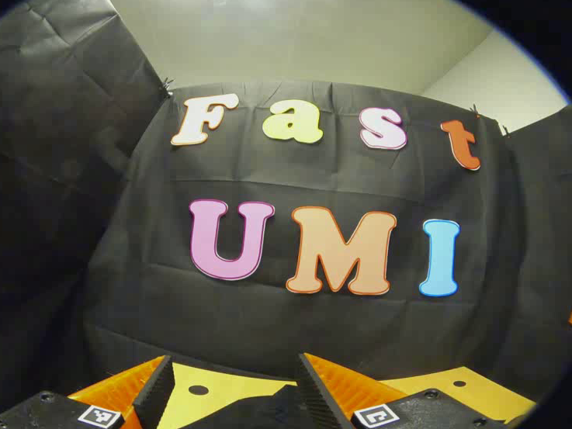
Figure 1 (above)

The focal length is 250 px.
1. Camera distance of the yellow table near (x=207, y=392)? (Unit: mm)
Approx. 425 millimeters.
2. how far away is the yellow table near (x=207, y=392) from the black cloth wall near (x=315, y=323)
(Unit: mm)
Approx. 399 millimeters.
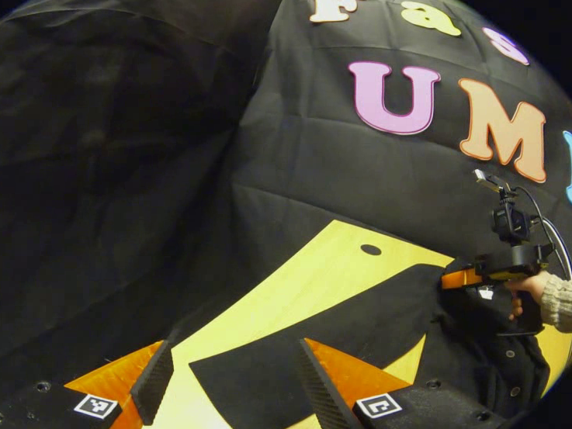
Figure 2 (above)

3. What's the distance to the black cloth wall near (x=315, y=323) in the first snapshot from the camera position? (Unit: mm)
Approx. 695 millimeters.
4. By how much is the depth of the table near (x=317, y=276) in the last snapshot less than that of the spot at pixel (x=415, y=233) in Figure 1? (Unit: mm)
359 millimeters.
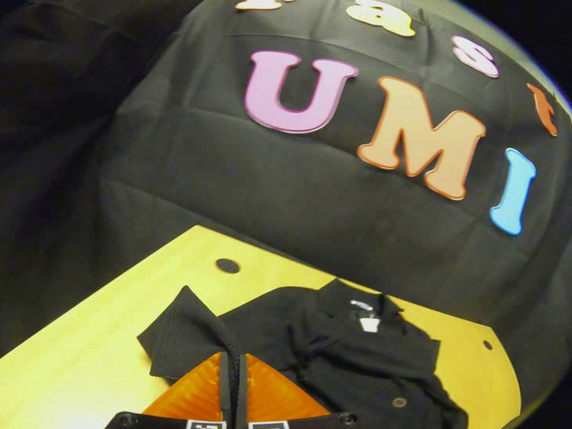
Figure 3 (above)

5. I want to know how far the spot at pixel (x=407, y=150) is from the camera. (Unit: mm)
Approx. 583 millimeters.
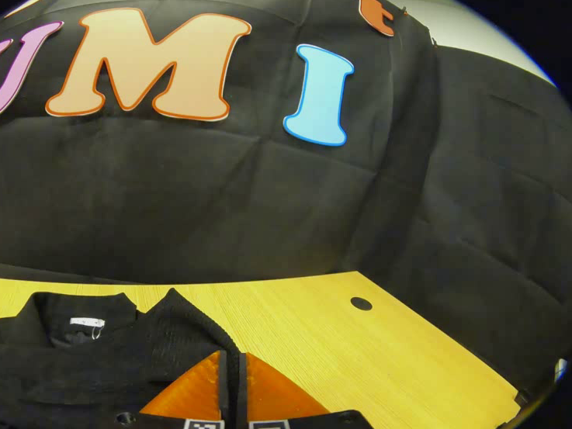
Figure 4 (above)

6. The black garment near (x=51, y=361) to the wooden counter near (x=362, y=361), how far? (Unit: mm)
Approx. 417 millimeters.
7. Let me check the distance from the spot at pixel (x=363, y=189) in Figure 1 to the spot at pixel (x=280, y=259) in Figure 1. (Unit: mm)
Approx. 384 millimeters.
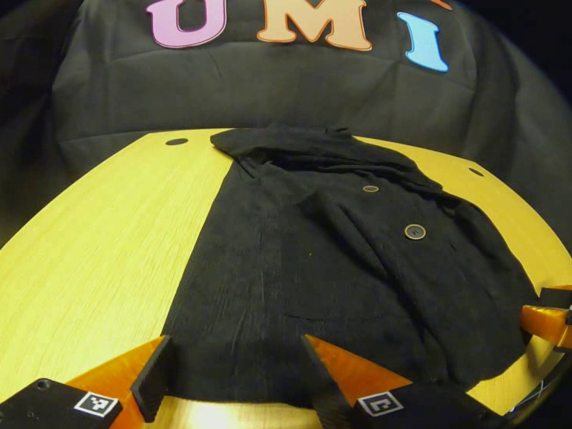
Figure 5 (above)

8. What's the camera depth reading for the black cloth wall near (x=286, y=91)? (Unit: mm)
Approx. 657 millimeters.
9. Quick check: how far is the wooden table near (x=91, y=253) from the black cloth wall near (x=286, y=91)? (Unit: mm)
Approx. 694 millimeters.
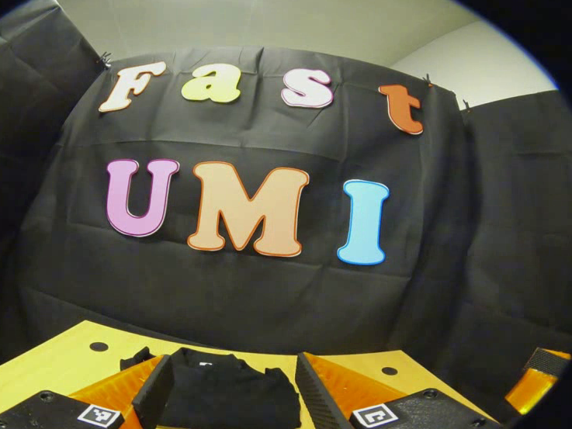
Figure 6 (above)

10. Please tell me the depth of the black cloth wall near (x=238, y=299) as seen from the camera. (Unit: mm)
Approx. 689 millimeters.
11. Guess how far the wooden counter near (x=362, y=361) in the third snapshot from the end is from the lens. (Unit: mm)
Approx. 297 millimeters.
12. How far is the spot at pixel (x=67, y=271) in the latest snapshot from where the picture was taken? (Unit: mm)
Approx. 620 millimeters.
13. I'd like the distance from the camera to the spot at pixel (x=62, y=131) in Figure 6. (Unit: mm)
Approx. 688 millimeters.
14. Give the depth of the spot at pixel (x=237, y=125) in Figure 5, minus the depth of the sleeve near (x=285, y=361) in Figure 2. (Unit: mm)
490 millimeters.
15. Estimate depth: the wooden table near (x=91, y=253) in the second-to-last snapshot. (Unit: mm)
Approx. 176 millimeters.
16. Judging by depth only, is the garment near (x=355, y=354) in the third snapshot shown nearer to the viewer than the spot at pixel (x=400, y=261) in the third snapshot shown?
Yes.
